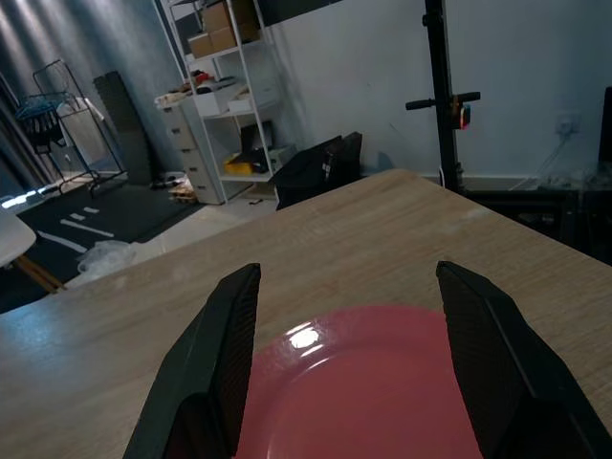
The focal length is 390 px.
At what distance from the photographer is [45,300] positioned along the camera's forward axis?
1.848ft

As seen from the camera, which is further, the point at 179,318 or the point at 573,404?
the point at 179,318

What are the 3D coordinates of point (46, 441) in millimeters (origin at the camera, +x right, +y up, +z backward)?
(-228, -188, -336)

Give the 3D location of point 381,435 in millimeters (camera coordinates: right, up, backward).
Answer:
(48, -141, -259)

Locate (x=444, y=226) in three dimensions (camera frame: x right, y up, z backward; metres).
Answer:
(0.164, -0.003, -0.470)

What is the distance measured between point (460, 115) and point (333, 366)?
113.4cm

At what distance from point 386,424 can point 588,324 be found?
17.2 cm

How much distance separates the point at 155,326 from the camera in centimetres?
44.6

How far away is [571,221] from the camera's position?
116.9cm

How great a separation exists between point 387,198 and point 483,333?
502 millimetres

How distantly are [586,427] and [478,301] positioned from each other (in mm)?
27

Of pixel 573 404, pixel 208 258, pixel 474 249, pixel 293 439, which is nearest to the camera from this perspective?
pixel 573 404

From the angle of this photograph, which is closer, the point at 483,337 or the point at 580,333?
the point at 483,337

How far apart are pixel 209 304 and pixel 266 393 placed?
237mm

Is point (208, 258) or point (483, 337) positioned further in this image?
point (208, 258)

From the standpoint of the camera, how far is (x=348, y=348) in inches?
12.77

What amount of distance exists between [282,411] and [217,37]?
1.87m

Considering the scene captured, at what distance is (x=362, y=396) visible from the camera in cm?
28.6

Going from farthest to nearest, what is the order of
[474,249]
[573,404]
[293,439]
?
[474,249], [293,439], [573,404]

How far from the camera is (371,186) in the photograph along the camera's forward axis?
618mm

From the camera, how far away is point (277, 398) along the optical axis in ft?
0.95

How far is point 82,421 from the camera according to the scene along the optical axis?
1.134 feet

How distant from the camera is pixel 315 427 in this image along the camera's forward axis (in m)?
0.27
